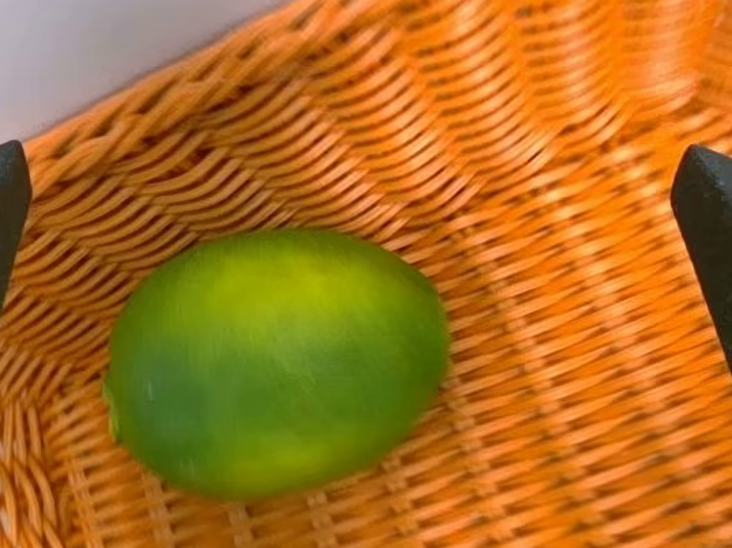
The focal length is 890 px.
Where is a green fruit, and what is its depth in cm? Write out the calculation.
Position in the image: (279, 335)
Edge pixels: (105, 393), (448, 330)
Apparent size = sqrt((448 - 105)^2 + (393 - 330)^2) = 349 px
Real size ≈ 8.6 cm
Distance = focal length * real size / apparent size = 890 * 8.6 / 349 = 21.9 cm
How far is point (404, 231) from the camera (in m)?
0.263
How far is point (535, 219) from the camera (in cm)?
25.3
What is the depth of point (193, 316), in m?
0.208
